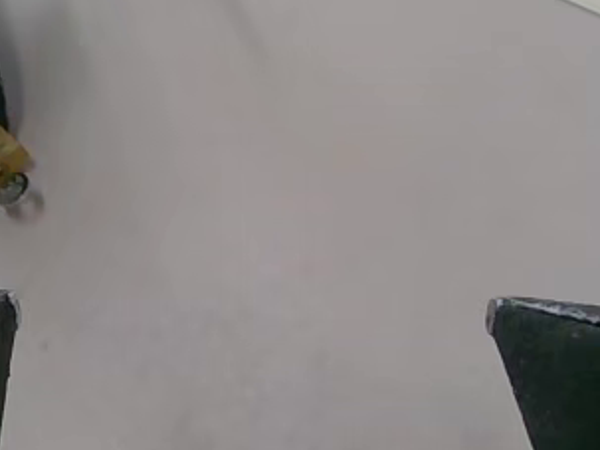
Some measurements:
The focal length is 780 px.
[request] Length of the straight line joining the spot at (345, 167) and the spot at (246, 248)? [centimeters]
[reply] Best guess: 4 centimeters.
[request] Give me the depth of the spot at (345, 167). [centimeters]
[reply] About 25 centimeters from the camera.
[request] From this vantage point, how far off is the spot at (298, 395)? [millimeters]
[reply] Depth: 205 millimeters.
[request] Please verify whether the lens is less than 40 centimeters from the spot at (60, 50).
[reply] yes
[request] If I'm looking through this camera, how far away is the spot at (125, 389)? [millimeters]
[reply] Close to 203 millimeters.
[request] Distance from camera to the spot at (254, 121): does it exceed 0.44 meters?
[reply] no
